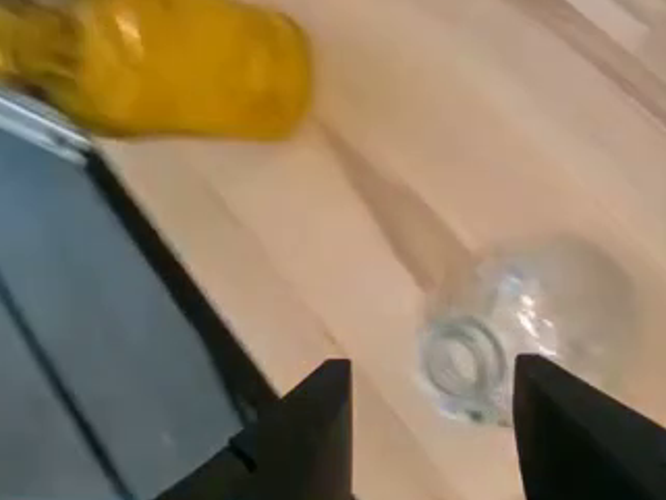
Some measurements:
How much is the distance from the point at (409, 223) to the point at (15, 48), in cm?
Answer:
roughly 16.1cm
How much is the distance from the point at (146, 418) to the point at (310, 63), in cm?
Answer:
roughly 172.5cm
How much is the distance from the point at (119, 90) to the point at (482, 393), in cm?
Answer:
roughly 16.9cm
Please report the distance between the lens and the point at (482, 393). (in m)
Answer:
It's roughly 0.204m from the lens.
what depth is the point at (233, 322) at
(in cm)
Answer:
It's 36.5cm away.
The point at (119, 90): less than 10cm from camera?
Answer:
no
